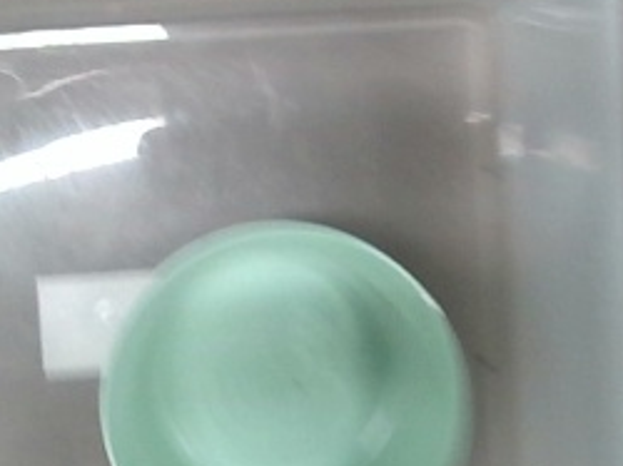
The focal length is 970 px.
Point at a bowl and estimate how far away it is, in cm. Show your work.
Location: (287, 402)
Edges: (100, 404), (472, 404)
Apparent size = 472 - 100 = 372 px
Physical size: about 13.5 cm
Distance from the camera = focal length * physical size / apparent size = 970 * 13.5 / 372 = 35.2 cm
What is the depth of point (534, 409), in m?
0.359
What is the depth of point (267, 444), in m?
0.367
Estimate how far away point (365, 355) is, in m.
0.368
